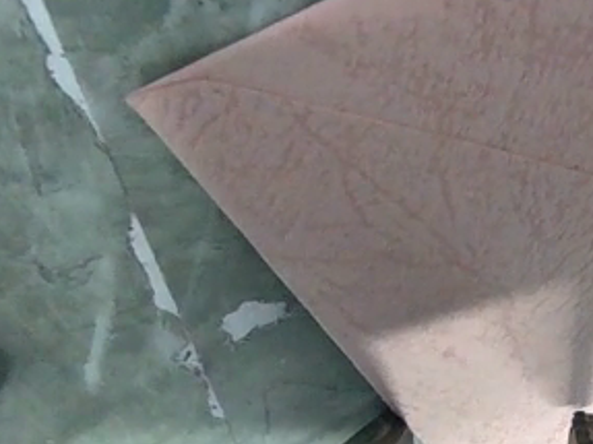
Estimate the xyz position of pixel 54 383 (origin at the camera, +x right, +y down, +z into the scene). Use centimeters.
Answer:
(-3.0, 2.1, 12.4)

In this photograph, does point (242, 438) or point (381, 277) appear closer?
point (381, 277)

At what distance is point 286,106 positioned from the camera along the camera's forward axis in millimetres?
99

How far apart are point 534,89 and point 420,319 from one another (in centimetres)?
3.9

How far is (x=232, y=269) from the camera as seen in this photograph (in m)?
0.116

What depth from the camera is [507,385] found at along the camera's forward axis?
0.140 m

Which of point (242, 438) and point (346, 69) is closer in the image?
point (346, 69)

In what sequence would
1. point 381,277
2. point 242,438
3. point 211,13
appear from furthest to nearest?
point 242,438 > point 381,277 > point 211,13

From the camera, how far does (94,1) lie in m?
0.089

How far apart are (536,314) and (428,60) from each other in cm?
4.8

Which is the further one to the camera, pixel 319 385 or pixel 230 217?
pixel 319 385

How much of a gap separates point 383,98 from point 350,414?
0.203 ft

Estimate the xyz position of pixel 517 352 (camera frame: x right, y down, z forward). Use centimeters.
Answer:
(3.4, 2.0, 13.4)

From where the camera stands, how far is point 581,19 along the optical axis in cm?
9.6

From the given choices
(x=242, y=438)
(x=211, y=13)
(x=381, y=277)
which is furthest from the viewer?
(x=242, y=438)

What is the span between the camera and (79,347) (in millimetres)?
120

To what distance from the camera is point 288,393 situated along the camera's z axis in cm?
13.6

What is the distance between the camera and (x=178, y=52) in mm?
94

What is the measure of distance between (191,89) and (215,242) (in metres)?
0.022

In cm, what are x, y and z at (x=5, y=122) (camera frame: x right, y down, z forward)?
(-2.7, -0.9, 9.6)

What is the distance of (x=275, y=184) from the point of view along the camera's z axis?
0.106 metres

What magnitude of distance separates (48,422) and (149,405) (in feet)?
0.042
